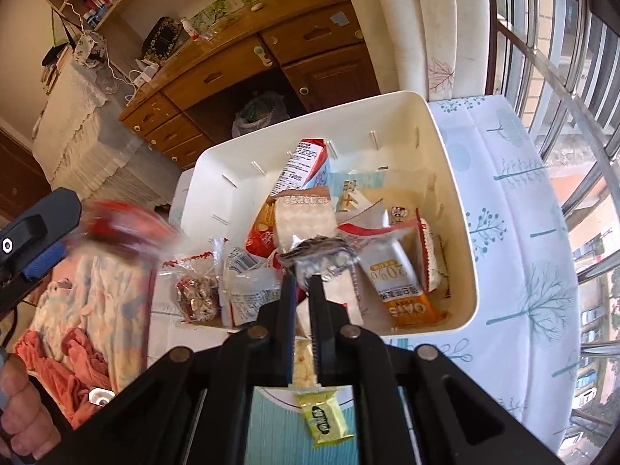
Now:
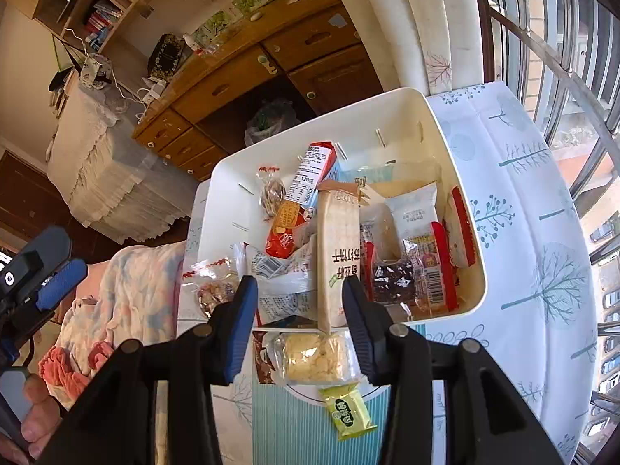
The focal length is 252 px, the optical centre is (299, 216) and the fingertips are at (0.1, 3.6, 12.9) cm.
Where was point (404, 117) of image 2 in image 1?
[401, 120]
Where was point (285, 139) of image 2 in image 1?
[275, 133]
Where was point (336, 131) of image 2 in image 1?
[329, 128]
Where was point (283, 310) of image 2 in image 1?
[253, 309]
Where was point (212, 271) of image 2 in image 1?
[194, 264]
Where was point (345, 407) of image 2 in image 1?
[322, 414]
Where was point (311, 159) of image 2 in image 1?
[301, 156]
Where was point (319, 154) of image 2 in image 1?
[310, 152]
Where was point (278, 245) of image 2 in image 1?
[258, 243]
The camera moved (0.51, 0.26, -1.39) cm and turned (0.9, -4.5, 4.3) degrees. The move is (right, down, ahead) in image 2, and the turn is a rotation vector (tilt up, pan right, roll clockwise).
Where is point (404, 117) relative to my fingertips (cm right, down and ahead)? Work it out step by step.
Match in image 1: (401, 120)
Lens distortion: too large to triangulate
Depth by eye ≈ 27.8 cm
Right of the camera ≈ 13.0 cm
Down from the camera ≈ -12.3 cm
Offset = (right, down, depth) - fingertips = (13.0, -12.3, 27.8) - (0.1, 3.6, 12.9) = (12.9, -15.9, 14.9) cm
Between the fingers? no
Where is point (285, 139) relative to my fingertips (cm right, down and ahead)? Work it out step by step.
Match in image 1: (275, 133)
Lens distortion: small
Corrected for the turn = (275, 133) rotated by (-0.9, 4.5, -4.3) degrees = (289, 139)
Disparity in x = 289 - 285 = 4 px, too small to triangulate
Depth by eye ≈ 32.6 cm
Right of the camera ≈ -1.9 cm
Down from the camera ≈ -10.3 cm
Offset = (right, down, depth) - fingertips = (-1.9, -10.3, 32.6) - (0.1, 3.6, 12.9) = (-2.0, -13.9, 19.7) cm
Between the fingers? no
